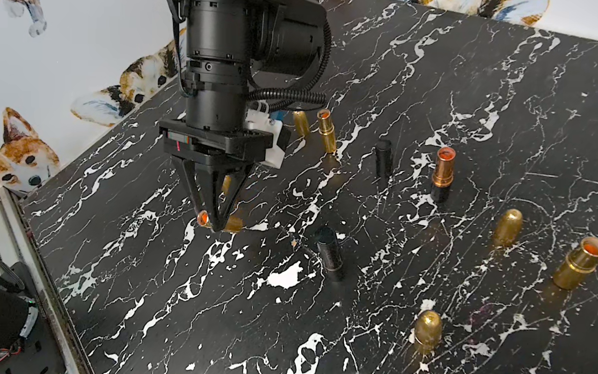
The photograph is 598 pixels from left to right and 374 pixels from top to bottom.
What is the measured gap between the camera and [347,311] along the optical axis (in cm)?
33.8

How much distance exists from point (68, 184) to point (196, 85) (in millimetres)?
422

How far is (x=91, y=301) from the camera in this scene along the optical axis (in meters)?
0.416

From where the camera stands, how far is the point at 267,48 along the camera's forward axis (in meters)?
0.304

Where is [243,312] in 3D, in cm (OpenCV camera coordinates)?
(-6.2, 12.8, 36.2)

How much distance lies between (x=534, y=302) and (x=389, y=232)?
0.455 feet

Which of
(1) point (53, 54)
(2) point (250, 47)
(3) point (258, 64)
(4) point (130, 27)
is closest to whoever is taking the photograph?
(2) point (250, 47)

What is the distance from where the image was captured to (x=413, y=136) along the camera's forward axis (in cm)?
44.7

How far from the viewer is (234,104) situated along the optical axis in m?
0.295

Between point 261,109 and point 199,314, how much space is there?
223mm

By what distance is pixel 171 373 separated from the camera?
34.1 centimetres

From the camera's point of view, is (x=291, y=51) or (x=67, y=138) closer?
(x=291, y=51)

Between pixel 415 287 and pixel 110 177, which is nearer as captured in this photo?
pixel 415 287

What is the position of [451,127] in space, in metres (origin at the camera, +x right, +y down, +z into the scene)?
(0.191, -0.069, 0.440)

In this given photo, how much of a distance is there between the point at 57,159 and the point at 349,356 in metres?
0.672

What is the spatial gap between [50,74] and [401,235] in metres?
0.650

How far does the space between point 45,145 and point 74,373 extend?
45.7cm

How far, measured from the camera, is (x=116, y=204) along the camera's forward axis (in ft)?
1.657

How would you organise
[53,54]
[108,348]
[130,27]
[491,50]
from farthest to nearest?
[130,27] > [53,54] > [491,50] > [108,348]

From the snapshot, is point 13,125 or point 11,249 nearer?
point 11,249

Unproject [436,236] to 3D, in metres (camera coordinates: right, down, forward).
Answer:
(0.144, 0.050, 0.362)

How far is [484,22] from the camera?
539 mm

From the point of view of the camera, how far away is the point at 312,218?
410mm
